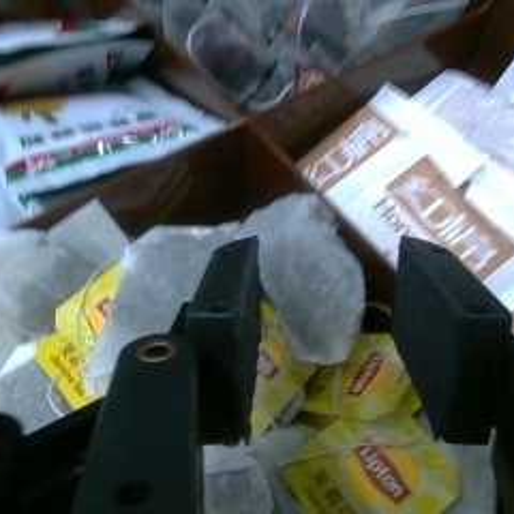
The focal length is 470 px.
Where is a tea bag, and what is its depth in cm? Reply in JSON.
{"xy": [311, 279], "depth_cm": 10.9}
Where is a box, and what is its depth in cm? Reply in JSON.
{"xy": [223, 176], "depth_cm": 15.3}
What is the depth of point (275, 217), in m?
0.118
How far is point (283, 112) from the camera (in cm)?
15.4
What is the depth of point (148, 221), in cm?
14.5
